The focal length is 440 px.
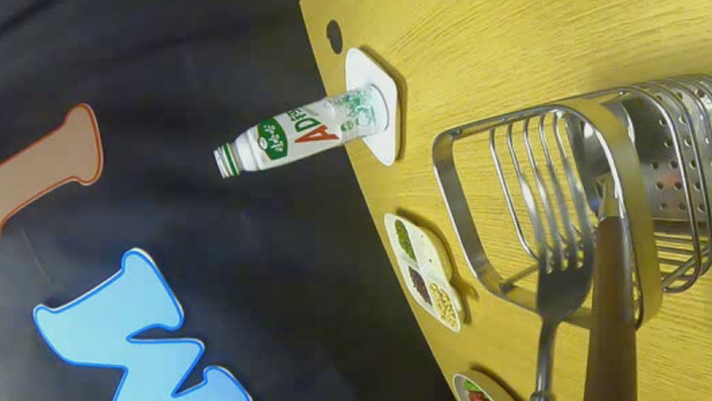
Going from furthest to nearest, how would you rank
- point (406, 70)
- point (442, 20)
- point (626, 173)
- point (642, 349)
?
point (406, 70) → point (442, 20) → point (642, 349) → point (626, 173)

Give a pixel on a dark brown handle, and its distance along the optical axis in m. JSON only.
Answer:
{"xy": [607, 361], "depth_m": 0.076}

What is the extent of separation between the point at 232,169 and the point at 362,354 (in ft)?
1.33

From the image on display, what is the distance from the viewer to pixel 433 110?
39.3cm

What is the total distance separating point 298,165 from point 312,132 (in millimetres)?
218

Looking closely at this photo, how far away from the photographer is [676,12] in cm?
13.4

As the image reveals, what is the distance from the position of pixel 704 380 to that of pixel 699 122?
180 millimetres

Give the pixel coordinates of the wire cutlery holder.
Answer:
[705,151]

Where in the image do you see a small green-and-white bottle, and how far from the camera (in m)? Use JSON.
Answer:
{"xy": [301, 131], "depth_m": 0.470}

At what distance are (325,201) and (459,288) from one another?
0.958 ft

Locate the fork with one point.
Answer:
(548, 307)

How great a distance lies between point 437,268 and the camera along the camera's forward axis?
1.523 feet

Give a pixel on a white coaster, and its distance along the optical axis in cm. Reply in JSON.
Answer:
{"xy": [364, 73], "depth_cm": 51.4}

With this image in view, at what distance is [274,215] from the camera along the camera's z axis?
0.67 m

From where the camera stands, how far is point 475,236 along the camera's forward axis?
17.3 centimetres

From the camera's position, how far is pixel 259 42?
0.72 meters

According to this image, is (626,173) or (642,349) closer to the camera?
(626,173)

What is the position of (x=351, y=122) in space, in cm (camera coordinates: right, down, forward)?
(-0.9, -9.8, 48.7)

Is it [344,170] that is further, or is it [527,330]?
[344,170]

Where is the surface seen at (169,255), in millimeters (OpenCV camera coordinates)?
(-294, 79, 636)

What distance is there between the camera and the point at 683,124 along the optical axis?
0.10 metres

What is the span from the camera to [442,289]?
467 millimetres
